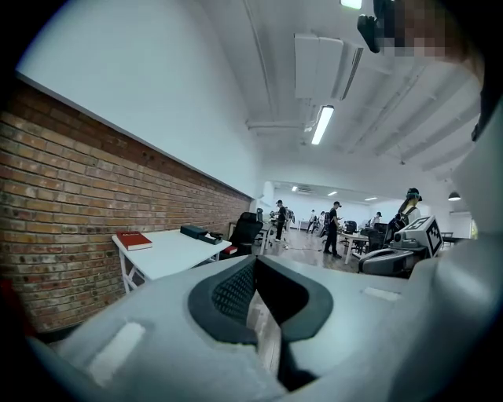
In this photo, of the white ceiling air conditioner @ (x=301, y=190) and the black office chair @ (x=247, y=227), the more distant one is the white ceiling air conditioner.
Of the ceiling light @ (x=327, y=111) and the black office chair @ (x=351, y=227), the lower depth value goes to the ceiling light.
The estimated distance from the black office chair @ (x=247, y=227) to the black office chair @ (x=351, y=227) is four hundred forty-one centimetres.
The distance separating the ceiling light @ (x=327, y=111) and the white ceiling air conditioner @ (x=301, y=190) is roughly three hundred eighty-one centimetres.
